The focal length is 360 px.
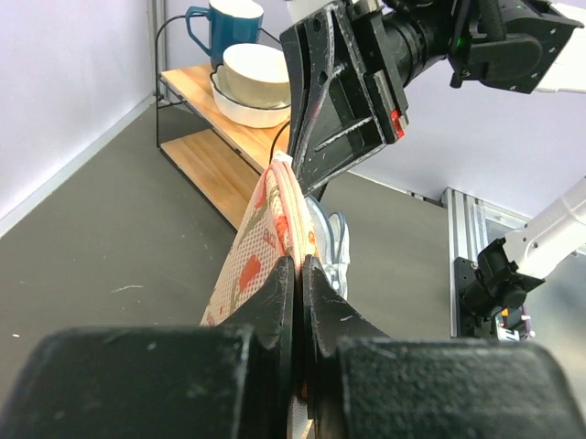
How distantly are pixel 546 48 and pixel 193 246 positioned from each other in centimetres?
51.3

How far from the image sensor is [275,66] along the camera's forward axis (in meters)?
0.542

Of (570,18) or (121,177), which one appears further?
(121,177)

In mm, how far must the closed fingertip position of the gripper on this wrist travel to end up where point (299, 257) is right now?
12

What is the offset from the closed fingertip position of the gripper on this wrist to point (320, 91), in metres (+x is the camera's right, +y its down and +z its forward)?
(0.014, -0.105, 0.088)

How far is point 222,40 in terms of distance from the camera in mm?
567

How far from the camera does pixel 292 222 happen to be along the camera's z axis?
0.152 metres

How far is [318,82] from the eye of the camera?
239 millimetres

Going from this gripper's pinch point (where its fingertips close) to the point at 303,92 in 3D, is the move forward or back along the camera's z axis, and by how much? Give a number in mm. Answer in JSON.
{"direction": "forward", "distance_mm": 100}

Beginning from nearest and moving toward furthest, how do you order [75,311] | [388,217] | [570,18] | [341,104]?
[341,104] → [570,18] → [75,311] → [388,217]

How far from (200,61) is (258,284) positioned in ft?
2.500

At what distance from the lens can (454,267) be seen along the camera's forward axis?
0.695 metres

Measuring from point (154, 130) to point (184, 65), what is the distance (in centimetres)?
18.4

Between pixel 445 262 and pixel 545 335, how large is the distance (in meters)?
0.211

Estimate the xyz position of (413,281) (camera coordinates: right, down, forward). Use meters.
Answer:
(0.211, 0.112, 0.651)

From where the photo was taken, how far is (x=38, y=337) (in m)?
0.447

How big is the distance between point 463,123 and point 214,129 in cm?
51.8

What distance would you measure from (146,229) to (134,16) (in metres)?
0.430

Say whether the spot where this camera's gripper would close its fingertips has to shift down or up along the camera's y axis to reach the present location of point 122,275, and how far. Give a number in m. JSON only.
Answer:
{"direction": "down", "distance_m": 0.063}

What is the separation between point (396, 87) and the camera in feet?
0.809

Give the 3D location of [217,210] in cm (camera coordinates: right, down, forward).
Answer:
(-14.5, -1.7, 64.6)

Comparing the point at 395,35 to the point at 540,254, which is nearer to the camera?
the point at 395,35

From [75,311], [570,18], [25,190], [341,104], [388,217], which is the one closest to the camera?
[341,104]

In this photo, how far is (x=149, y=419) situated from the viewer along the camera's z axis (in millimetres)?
30

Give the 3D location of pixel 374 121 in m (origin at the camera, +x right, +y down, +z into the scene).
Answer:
(0.054, -0.070, 0.251)

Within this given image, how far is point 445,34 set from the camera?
28.8cm

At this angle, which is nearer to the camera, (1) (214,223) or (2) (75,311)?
(2) (75,311)
